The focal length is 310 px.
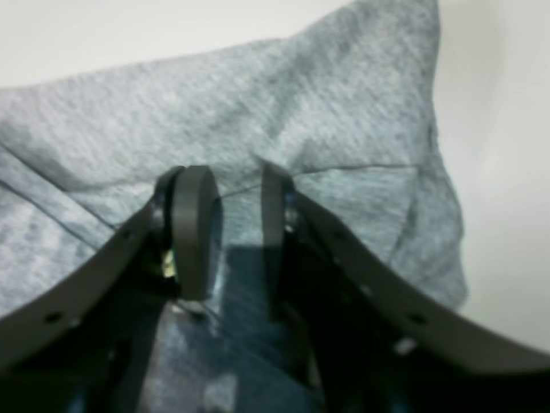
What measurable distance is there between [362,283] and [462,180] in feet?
0.262

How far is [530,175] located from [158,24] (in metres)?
0.154

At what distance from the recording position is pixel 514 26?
0.121 metres

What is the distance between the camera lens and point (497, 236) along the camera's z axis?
12.2cm

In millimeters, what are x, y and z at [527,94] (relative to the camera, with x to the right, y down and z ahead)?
(92, -41, 121)

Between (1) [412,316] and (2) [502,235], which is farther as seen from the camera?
(2) [502,235]

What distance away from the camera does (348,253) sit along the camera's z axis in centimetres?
7.7

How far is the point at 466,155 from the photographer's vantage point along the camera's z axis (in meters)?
0.122

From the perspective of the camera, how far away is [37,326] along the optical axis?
0.050 meters

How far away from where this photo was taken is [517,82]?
121 mm

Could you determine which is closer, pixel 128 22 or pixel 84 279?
pixel 84 279

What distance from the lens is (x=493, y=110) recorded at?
12.2 cm

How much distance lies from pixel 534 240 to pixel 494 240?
0.046ft

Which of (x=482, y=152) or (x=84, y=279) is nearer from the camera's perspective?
(x=84, y=279)

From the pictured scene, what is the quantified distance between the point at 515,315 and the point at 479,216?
3.9cm

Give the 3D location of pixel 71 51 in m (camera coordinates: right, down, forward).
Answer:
(-0.084, -0.064, 0.124)

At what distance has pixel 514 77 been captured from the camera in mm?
122

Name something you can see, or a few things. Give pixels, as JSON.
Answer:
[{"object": "cloth", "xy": [286, 102]}]
